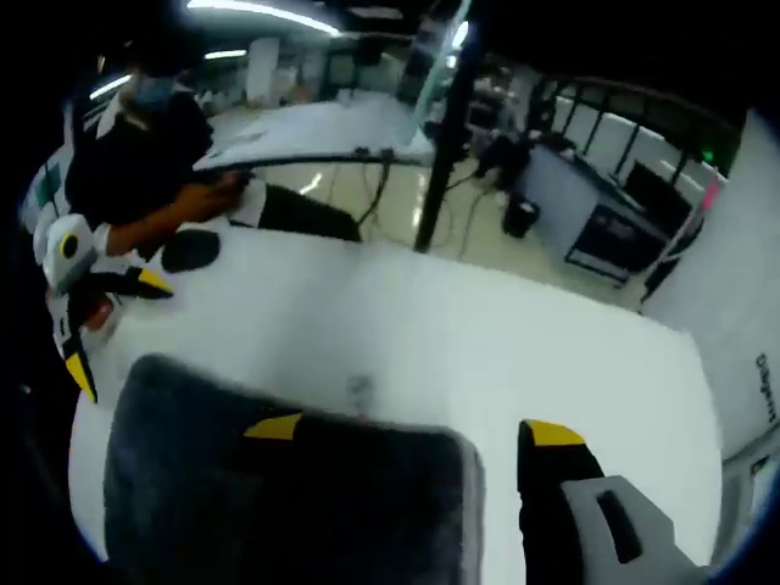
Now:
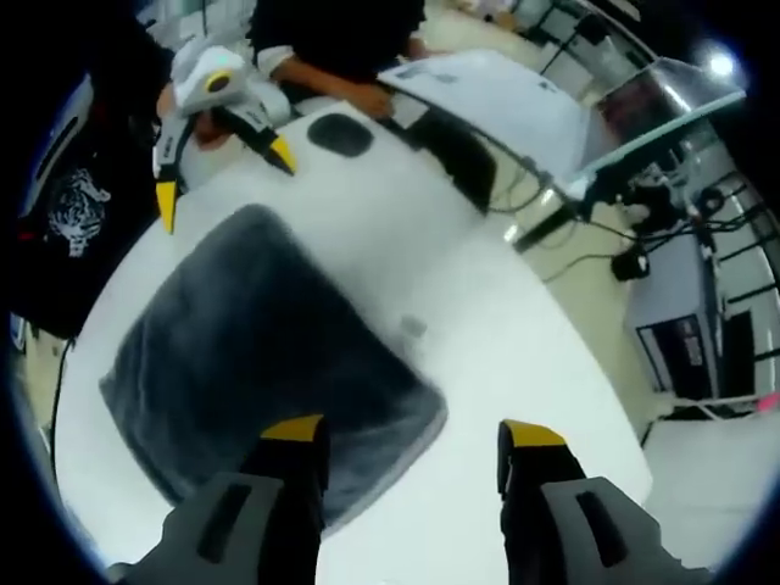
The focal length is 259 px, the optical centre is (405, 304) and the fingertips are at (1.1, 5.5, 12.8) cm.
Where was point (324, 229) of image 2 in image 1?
[221, 344]
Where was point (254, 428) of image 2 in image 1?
out of view
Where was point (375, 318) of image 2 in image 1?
[319, 402]
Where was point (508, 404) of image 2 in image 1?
[517, 386]
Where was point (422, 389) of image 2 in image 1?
[416, 440]
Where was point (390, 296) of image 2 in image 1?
[322, 370]
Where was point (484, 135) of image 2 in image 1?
[312, 159]
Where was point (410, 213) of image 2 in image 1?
[293, 281]
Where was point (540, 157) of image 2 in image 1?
[371, 144]
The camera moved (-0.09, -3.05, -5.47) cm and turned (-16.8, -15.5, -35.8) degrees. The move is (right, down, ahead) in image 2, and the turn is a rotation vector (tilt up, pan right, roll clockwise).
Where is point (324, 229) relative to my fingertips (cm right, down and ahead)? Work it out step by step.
In image 1: (221, 344)
Lens distortion: too large to triangulate
Depth ≈ 27.9 cm
Right of the camera ≈ -9.4 cm
Down from the camera ≈ -8.6 cm
From the fingertips = (right, down, depth) − fingertips = (-9.4, -8.6, 27.9) − (1.1, 5.5, 12.8) = (-10.5, -14.1, 15.1) cm
Between the fingers? no
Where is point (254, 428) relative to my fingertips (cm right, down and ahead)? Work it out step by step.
In image 1: out of view, so can't triangulate
Depth ≈ 21.2 cm
Right of the camera ≈ -15.8 cm
Down from the camera ≈ 12.9 cm
From the fingertips = (right, down, depth) − fingertips = (-15.8, 12.9, 21.2) − (1.1, 5.5, 12.8) = (-16.9, 7.4, 8.4) cm
Between the fingers? no
